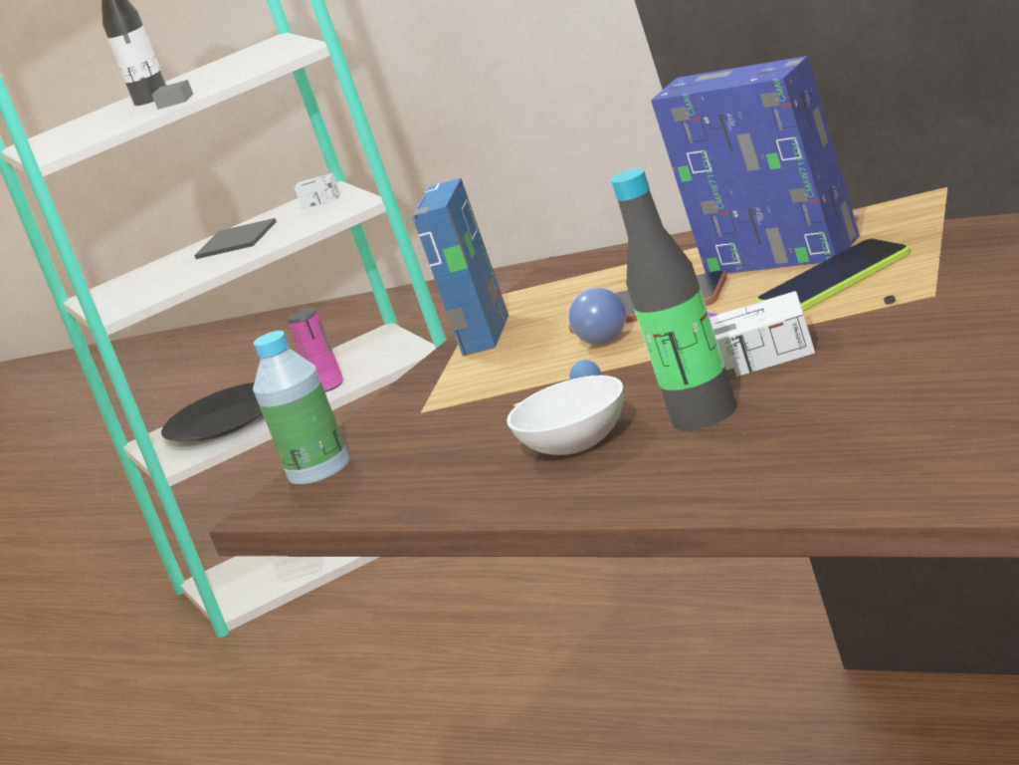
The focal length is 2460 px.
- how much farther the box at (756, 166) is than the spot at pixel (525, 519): 33 centimeters
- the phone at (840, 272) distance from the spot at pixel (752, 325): 19 centimeters
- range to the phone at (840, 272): 237 centimeters
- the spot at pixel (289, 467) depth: 234 centimeters
